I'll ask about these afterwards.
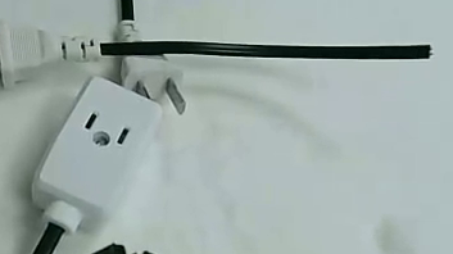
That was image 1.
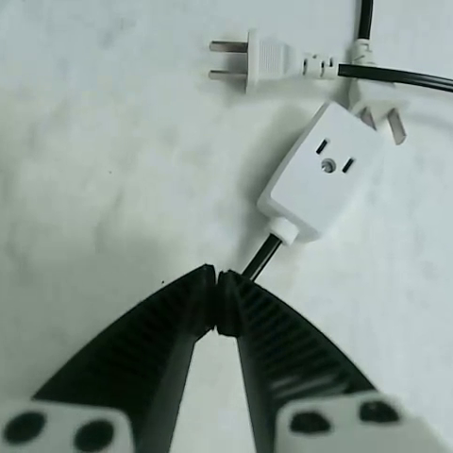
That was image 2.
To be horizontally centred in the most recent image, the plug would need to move left.
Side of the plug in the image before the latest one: left.
